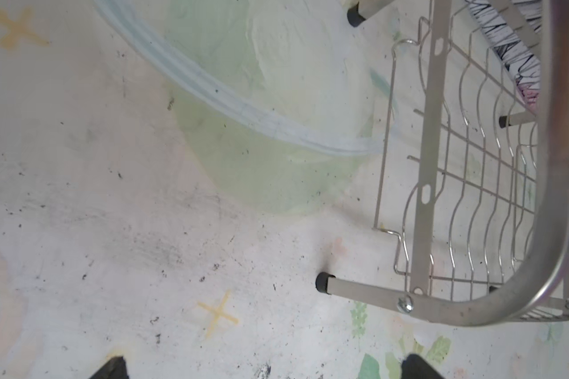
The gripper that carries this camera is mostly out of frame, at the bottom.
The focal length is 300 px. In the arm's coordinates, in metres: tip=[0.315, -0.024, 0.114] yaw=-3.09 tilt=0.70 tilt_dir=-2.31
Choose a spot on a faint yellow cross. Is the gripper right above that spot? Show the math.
Faint yellow cross: pixel (18, 28)
Going straight down, the gripper lands at: (180, 291)
Offset right in the image: about -0.079 m
Offset up in the image: about 0.135 m
Image right, in the arm's axes = (cos(yaw), sin(yaw)) = (cos(-3.09), sin(-3.09)) = (-0.999, -0.052)
Image up, in the arm's axes = (-sin(yaw), cos(yaw)) = (0.052, -0.999)
Move = offset right * image right + offset up * image up = -0.079 * (-0.999, -0.052) + 0.135 * (0.052, -0.999) = (0.086, -0.131) m
Goal = tip + move = (0.315, -0.024) + (0.086, -0.131) = (0.401, -0.155) m
Length of the move = sqrt(0.086^2 + (-0.131)^2) = 0.157 m
Lined up (within 0.02 m)? 0.157 >= 0.02, so no
